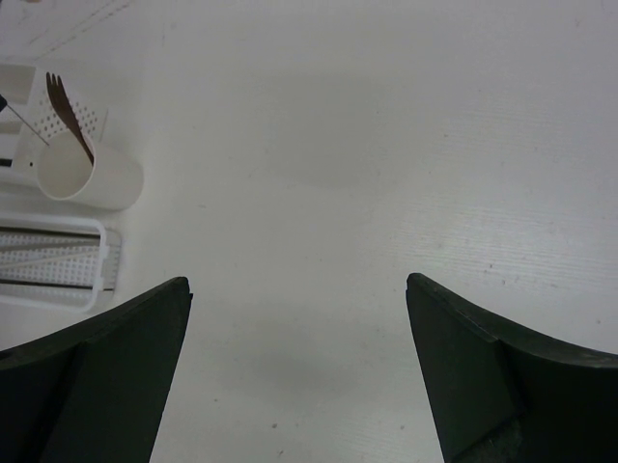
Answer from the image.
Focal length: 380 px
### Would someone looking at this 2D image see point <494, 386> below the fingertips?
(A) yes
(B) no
(A) yes

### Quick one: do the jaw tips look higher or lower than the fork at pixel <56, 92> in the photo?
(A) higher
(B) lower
(B) lower

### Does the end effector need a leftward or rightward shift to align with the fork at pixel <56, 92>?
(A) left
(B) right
(A) left

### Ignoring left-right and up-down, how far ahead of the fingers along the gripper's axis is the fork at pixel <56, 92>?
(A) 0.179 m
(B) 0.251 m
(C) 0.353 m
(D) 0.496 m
(B) 0.251 m

